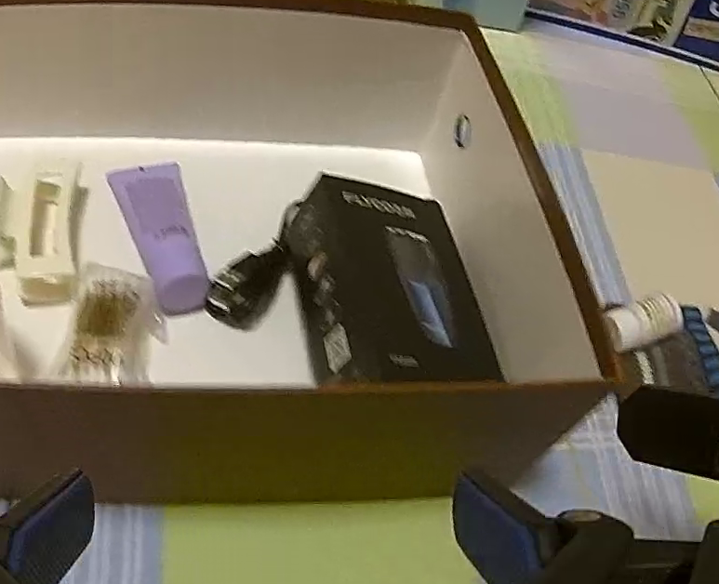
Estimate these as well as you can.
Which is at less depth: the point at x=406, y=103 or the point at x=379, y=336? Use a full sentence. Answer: Between the point at x=406, y=103 and the point at x=379, y=336, the one that comes first in depth is the point at x=379, y=336.
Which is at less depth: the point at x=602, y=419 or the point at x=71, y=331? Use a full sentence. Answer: Between the point at x=602, y=419 and the point at x=71, y=331, the one that comes first in depth is the point at x=71, y=331.
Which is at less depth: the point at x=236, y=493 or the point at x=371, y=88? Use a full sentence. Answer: Between the point at x=236, y=493 and the point at x=371, y=88, the one that comes first in depth is the point at x=236, y=493.
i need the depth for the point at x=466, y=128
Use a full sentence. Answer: The distance from the camera to the point at x=466, y=128 is 15.3 inches.
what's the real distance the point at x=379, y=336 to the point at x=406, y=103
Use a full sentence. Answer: Measured in 3D, the distance from the point at x=379, y=336 to the point at x=406, y=103 is 7.5 inches.
